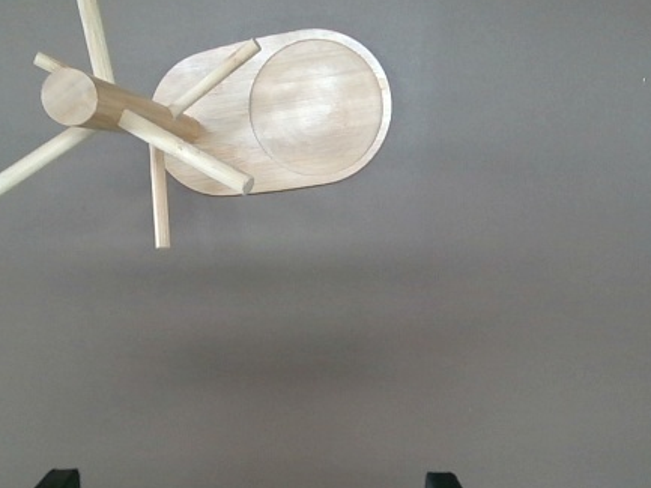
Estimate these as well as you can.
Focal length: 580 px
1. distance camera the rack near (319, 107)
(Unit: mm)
524
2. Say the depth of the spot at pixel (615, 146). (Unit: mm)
548
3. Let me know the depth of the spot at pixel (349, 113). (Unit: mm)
525
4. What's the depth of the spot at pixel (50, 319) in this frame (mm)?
542
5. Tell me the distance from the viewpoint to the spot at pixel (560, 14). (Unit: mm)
527
